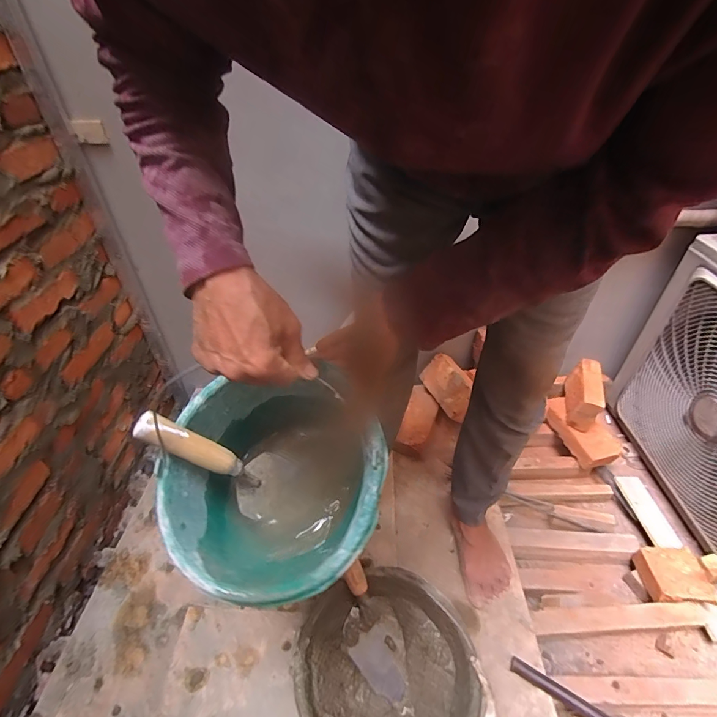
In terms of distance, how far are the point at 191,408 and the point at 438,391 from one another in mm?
697

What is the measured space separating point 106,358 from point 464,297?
0.832 m

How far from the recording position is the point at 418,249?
513 millimetres

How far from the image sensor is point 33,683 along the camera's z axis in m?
0.630

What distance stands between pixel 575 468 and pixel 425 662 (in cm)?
62.8

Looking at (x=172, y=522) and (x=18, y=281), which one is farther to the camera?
(x=18, y=281)

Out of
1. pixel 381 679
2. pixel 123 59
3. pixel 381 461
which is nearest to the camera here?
pixel 123 59

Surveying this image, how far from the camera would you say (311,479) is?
0.546 meters

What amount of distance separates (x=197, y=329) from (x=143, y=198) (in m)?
0.759

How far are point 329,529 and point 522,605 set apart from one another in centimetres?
49.0

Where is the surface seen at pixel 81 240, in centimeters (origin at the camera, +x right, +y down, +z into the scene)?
(-58.1, -24.9, 79.5)

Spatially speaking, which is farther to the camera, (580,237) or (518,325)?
(518,325)

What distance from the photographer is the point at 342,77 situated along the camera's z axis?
9.38 inches

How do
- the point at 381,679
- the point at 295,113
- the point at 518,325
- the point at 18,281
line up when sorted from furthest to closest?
the point at 295,113 → the point at 18,281 → the point at 381,679 → the point at 518,325

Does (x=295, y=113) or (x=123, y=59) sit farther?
(x=295, y=113)

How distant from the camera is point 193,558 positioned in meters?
0.418

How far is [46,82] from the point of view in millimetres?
691

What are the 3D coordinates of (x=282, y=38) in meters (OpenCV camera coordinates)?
(-0.043, -0.182, 0.215)

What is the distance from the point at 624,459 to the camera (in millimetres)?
1014

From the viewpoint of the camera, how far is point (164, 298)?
1.009 metres

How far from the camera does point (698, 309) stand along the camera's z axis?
79.7cm

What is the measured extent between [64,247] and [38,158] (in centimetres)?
15.6

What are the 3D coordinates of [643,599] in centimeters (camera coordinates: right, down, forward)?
(57.1, 48.3, 75.9)
